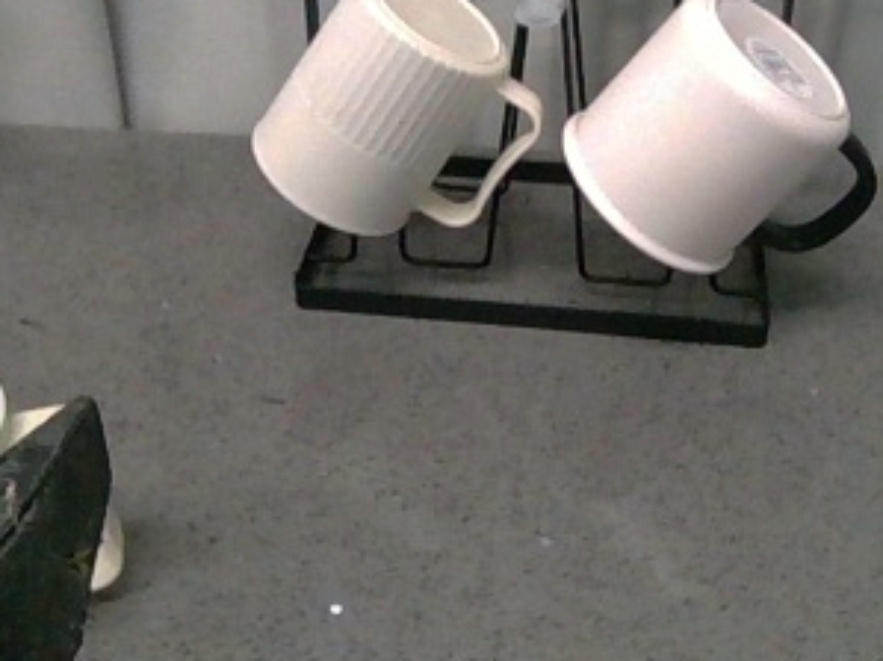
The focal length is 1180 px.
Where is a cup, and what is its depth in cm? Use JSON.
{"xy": [394, 84], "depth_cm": 48.3}
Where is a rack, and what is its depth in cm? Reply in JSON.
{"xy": [544, 267], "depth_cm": 59.2}
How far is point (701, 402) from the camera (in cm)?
51.1
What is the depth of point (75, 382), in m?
0.523
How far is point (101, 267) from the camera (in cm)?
59.6
